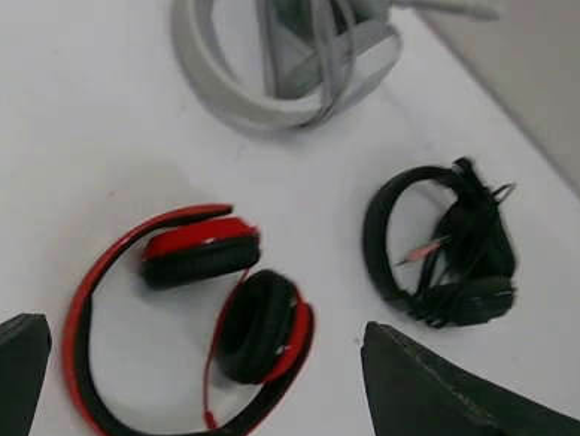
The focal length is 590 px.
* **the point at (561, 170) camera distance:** 86.5 cm
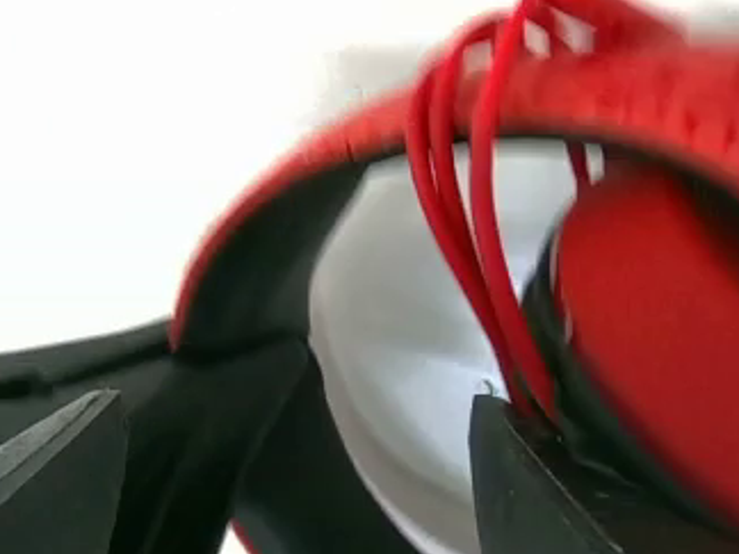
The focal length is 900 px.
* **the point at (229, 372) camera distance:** 19.9 cm
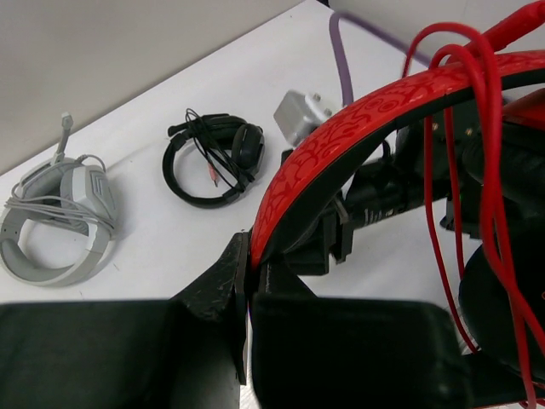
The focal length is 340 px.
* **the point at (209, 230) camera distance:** 56.0 cm
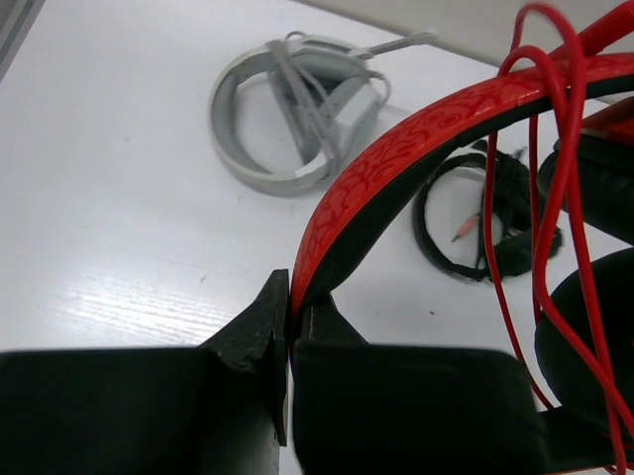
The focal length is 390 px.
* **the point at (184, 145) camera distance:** 47.3 cm
